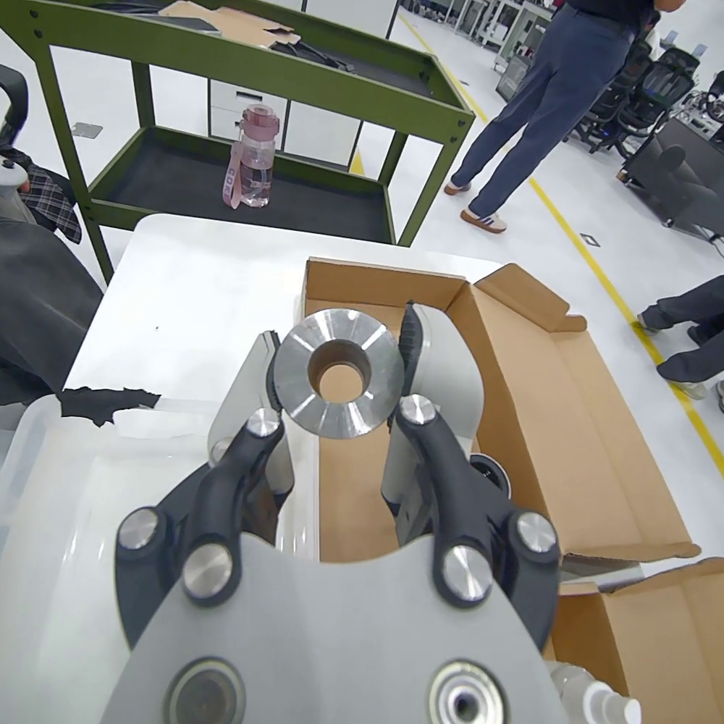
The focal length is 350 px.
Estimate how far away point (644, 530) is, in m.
0.379
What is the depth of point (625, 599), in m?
0.268
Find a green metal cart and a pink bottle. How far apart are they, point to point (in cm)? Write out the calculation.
Green metal cart: at (227, 60), depth ≈ 47.3 cm
Pink bottle: at (253, 156), depth ≈ 75.7 cm
Offset across the image ≈ 4.5 cm
Depth offset = 75.7 - 47.3 = 28.4 cm
Total distance = sqrt(offset across the image^2 + depth offset^2) = sqrt(4.5^2 + 28.4^2) = 28.8 cm
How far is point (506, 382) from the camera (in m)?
0.362
